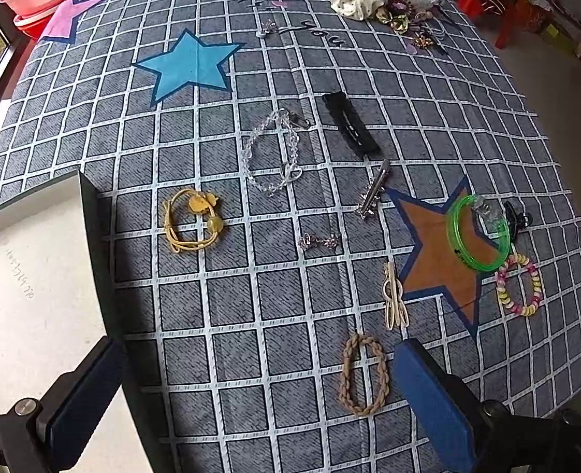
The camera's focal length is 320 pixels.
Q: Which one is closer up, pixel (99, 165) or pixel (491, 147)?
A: Pixel (99, 165)
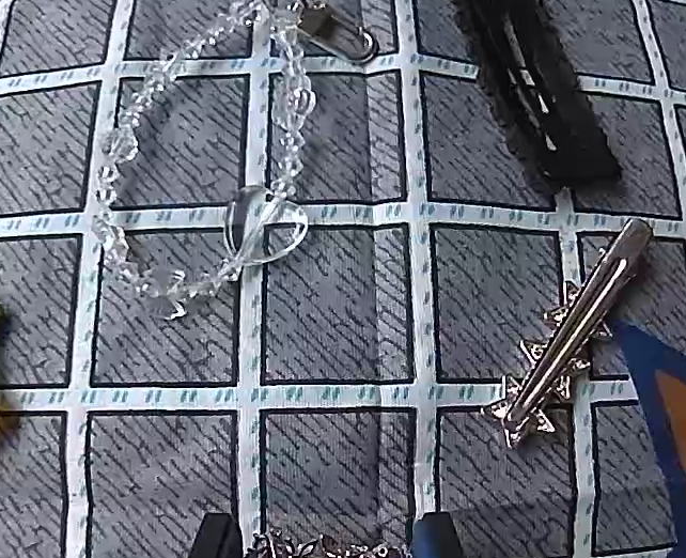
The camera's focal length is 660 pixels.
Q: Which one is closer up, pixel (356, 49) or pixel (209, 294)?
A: Pixel (209, 294)
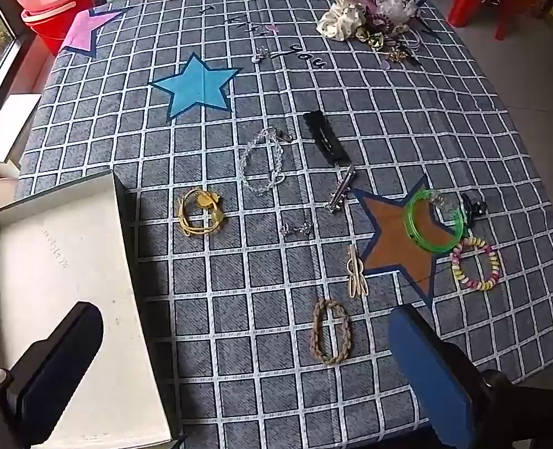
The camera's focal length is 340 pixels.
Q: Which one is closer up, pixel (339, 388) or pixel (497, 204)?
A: Pixel (339, 388)
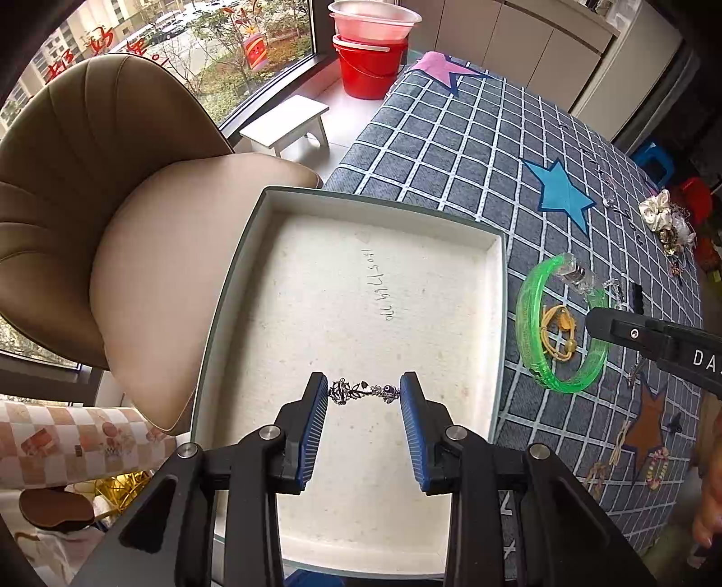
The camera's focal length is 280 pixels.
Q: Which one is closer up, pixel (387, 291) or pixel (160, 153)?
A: Pixel (387, 291)
